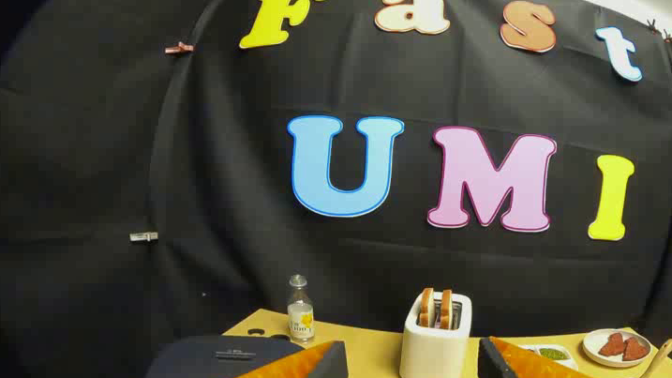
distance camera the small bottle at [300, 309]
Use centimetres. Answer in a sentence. The camera is separated from the small bottle at [300, 309] by 66.7 centimetres.
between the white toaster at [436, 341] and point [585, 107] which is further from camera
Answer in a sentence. Ranking the white toaster at [436, 341] and point [585, 107] by depth, the farther comes out as point [585, 107].
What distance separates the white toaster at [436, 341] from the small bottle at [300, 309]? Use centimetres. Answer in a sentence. As the crow flies, the white toaster at [436, 341] to the small bottle at [300, 309] is 34.6 centimetres.
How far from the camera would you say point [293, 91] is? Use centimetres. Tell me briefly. The range from the camera to point [293, 91] is 89.0 centimetres.
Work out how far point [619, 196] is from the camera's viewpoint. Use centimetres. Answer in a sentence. Relative to the camera, point [619, 196] sits at a depth of 58.2 centimetres.
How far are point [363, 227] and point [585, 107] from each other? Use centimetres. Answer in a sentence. Measured in 3D, the distance from point [363, 227] to point [585, 107] is 77.9 centimetres.
